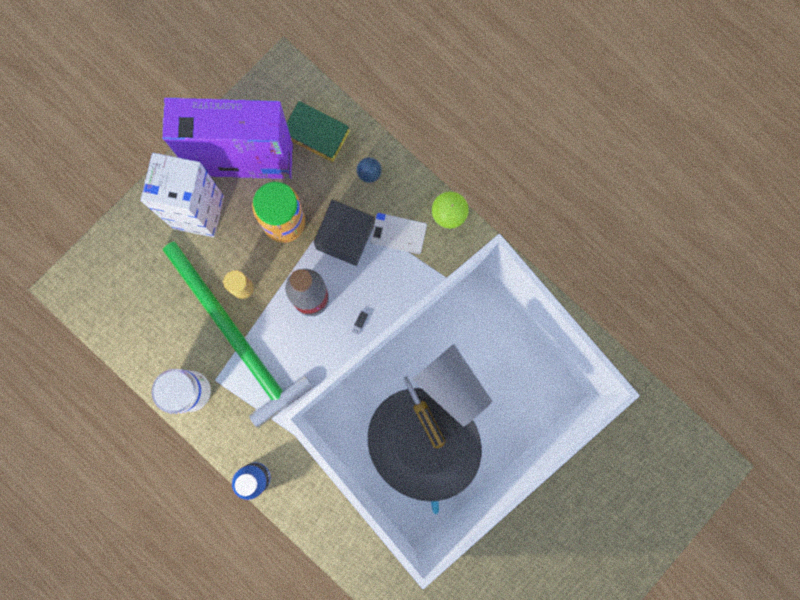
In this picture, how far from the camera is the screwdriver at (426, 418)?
Around 120 centimeters.
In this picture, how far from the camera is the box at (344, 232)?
Around 130 centimeters.
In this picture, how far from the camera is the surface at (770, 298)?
Around 237 centimeters.
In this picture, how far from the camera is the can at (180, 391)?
Around 121 centimeters.
